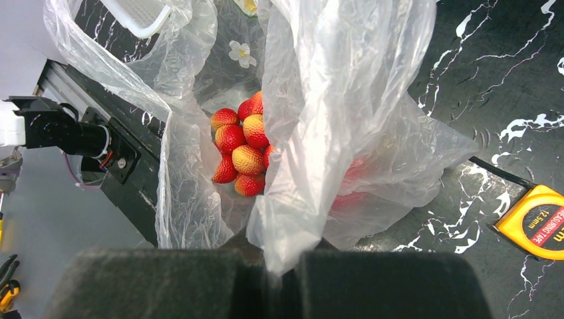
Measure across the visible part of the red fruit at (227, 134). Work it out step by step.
Real span ≈ 3.2 cm
Edges: (222, 126), (236, 147)
Apparent span = √((236 - 222)² + (147 - 126)²) = 25 px
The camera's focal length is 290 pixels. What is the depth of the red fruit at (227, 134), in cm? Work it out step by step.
Distance = focal length · real span / apparent span = 290 · 3.2 / 25 = 37.1 cm
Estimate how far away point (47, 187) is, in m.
0.65
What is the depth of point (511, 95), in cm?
28.9
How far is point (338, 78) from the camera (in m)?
0.10
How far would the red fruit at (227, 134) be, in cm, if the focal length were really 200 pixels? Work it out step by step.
Distance = focal length · real span / apparent span = 200 · 3.2 / 25 = 25.6 cm
